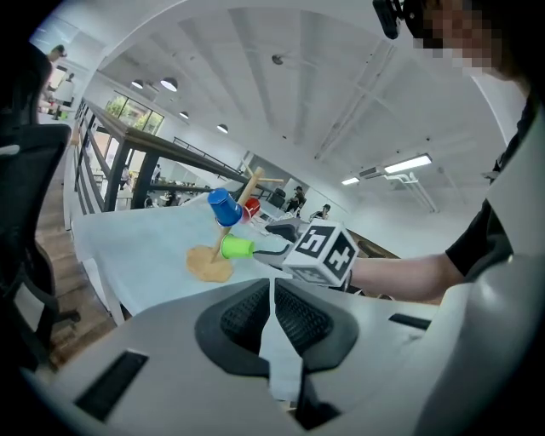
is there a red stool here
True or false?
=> false
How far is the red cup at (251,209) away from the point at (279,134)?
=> ~6.23 m
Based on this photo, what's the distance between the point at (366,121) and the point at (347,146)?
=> Approximately 1.37 m.
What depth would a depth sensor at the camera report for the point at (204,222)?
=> I'd estimate 0.60 m.
